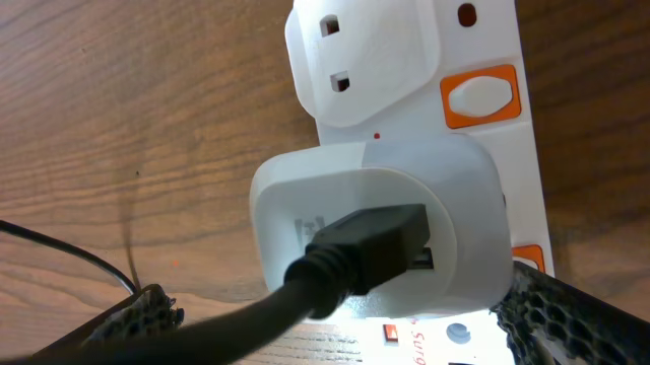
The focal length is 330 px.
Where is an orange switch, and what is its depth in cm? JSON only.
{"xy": [461, 85], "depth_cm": 9.4}
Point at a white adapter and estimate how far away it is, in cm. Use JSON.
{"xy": [319, 183], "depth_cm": 8.1}
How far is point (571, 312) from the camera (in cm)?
6.9
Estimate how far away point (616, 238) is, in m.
0.105
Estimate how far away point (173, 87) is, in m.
0.170
